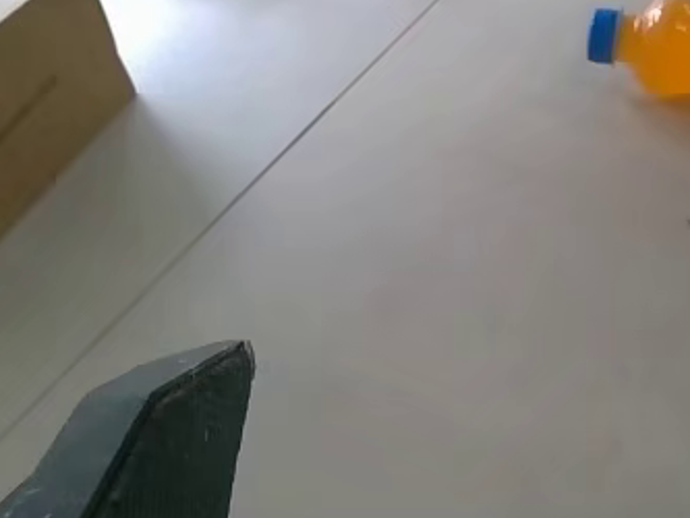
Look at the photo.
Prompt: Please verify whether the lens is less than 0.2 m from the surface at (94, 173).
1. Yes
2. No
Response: 2

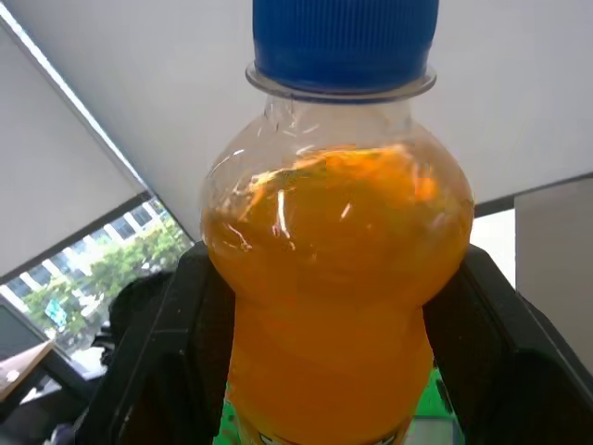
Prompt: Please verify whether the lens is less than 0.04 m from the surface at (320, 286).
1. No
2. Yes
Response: 1

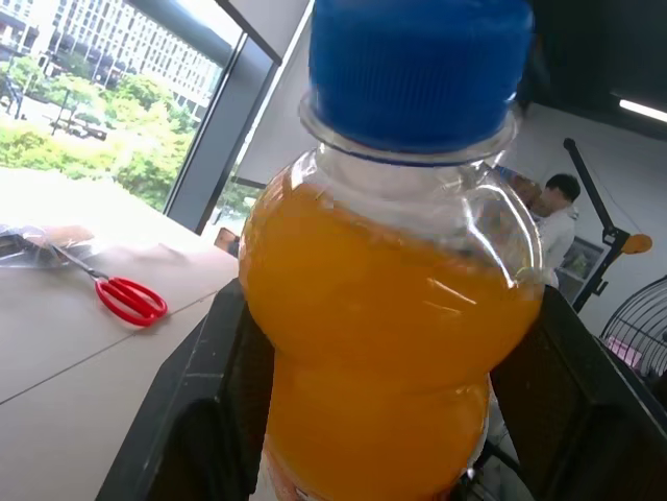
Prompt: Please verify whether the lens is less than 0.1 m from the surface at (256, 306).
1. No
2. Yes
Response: 2

